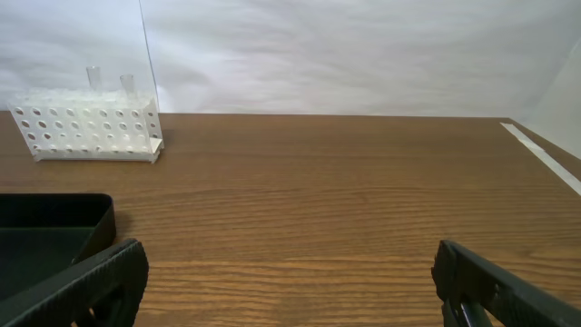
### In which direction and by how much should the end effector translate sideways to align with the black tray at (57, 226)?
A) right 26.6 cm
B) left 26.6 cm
B) left 26.6 cm

